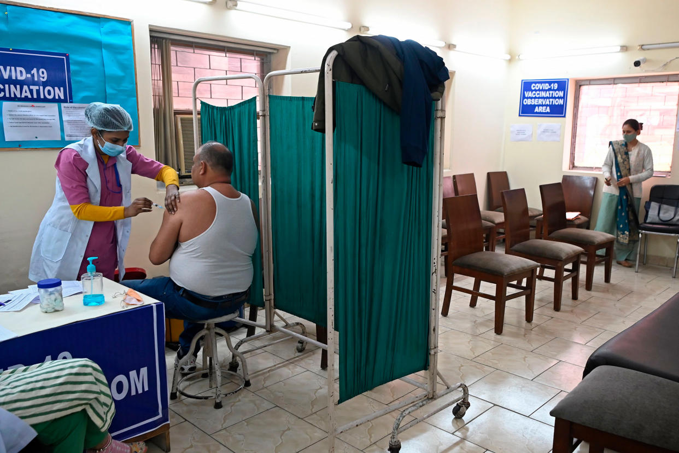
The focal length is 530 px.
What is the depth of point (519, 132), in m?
6.652
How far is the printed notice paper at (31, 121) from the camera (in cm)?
308.0
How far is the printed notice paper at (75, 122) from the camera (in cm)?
324.6
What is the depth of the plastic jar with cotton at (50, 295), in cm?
206.2
